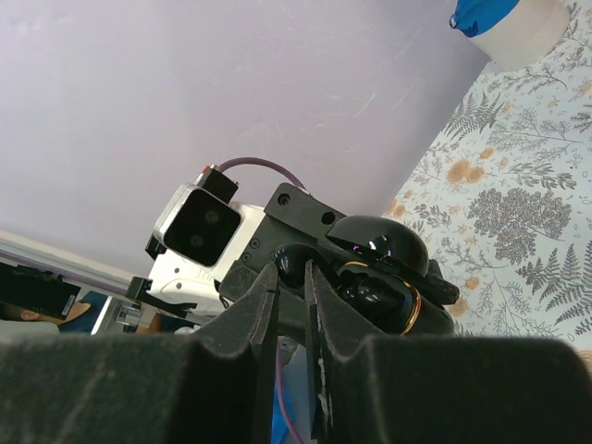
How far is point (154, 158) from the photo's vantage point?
69.2cm

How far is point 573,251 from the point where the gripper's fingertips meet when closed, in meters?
0.411

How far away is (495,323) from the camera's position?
45.6 cm

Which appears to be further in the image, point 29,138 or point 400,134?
point 400,134

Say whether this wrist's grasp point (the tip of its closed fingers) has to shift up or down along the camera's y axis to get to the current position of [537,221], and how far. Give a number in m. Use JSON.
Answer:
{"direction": "up", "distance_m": 0.025}

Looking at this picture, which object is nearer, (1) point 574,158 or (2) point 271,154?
(1) point 574,158

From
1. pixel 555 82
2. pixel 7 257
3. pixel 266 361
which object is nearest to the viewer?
pixel 266 361

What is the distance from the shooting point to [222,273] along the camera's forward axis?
235 millimetres

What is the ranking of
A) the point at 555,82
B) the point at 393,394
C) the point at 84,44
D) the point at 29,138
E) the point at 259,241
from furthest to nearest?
the point at 29,138 → the point at 84,44 → the point at 555,82 → the point at 259,241 → the point at 393,394

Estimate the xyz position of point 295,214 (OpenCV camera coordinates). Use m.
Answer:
(0.000, -0.007, 0.206)

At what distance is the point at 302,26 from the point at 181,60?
0.726 feet

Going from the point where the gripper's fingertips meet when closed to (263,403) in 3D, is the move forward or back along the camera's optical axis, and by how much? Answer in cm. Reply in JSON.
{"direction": "back", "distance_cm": 7.0}

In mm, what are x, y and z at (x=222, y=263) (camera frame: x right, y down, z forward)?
(-48, 24, 237)

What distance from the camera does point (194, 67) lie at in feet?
2.100

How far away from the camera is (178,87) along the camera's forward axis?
64.8 centimetres

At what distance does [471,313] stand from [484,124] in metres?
0.329

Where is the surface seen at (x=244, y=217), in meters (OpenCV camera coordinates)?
(-0.034, -0.005, 0.241)

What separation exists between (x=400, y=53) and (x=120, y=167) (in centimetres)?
58.0

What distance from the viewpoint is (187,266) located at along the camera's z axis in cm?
41.5

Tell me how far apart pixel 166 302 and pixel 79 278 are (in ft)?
1.334

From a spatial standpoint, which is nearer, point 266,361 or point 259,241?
point 266,361

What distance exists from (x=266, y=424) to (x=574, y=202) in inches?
19.23

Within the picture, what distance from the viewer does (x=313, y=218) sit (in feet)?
0.657

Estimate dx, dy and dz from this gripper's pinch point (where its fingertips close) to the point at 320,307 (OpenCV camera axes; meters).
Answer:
(0.008, 0.002, -0.053)

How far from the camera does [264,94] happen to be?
68.1cm

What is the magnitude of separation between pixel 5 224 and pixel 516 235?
2.894 feet

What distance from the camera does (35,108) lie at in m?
0.619
